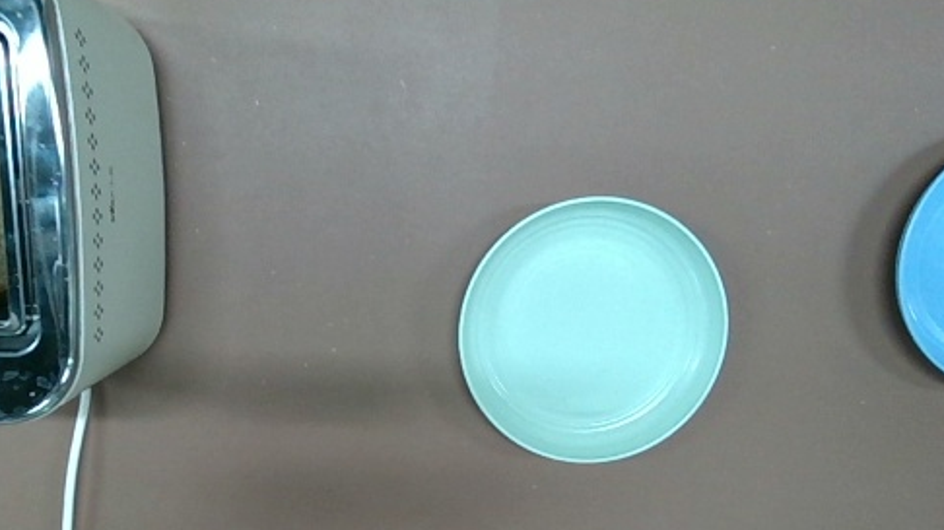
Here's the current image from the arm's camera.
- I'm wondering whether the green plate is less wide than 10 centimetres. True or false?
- false
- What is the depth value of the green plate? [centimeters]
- 56.7 centimetres
